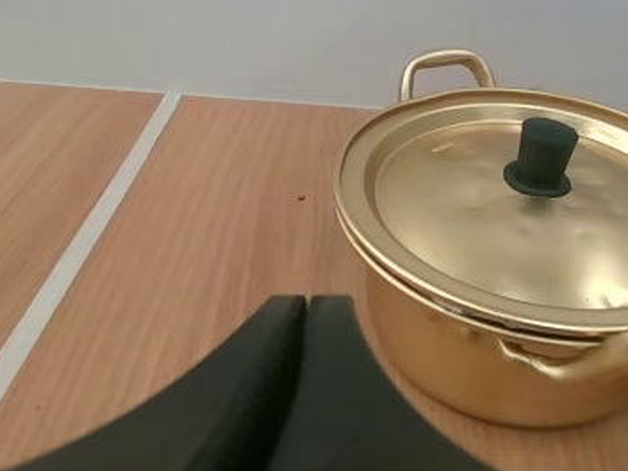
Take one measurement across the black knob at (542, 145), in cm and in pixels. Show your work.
Physical span ≈ 3.1 cm
Edge pixels: (534, 194), (547, 119)
Span in the image = √((547 - 534)² + (194 - 119)²) = 76 px
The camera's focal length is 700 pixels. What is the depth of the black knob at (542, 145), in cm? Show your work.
Distance = focal length × physical span / span in the image = 700 × 3.1 / 76 = 28.6 cm
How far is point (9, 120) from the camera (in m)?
0.45
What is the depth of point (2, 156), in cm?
41.5
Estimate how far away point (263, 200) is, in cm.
39.4
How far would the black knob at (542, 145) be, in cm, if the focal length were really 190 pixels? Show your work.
Distance = focal length × physical span / span in the image = 190 × 3.1 / 76 = 7.8 cm
